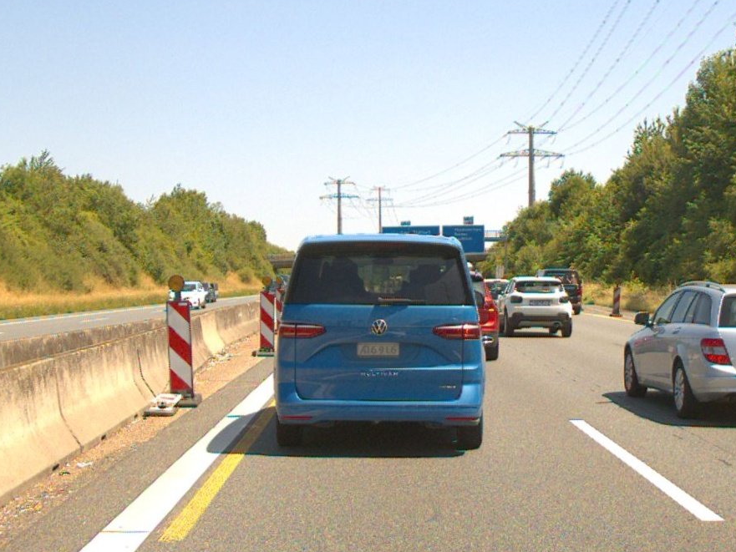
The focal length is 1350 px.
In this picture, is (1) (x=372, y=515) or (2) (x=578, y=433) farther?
(2) (x=578, y=433)

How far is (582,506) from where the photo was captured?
9.10 metres

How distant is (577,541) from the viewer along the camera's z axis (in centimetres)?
787

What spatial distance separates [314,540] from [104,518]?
154 centimetres

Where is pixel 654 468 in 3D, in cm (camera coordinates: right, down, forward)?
(233, 149, 1090)

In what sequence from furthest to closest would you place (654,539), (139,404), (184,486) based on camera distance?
(139,404) → (184,486) → (654,539)

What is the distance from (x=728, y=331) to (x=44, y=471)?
7278 millimetres

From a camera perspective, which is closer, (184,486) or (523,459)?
(184,486)

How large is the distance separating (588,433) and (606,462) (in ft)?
6.21

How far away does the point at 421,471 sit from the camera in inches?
426

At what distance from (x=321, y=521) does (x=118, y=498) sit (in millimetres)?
1609

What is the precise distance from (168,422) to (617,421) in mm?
4779

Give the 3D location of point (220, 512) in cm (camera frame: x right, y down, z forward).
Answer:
(-96, 147, 885)

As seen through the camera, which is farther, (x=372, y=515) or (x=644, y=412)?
(x=644, y=412)

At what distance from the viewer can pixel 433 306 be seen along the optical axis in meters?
11.5

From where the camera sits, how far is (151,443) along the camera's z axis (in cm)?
1231

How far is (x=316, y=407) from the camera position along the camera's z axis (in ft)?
37.7

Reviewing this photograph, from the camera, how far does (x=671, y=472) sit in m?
10.6

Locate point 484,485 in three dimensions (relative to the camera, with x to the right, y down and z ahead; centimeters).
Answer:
(86, 148, 997)

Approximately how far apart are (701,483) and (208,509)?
12.3ft

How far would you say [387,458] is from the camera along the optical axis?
11.6 metres

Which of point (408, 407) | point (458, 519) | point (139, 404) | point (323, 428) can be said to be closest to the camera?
point (458, 519)

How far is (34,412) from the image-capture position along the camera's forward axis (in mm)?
10588
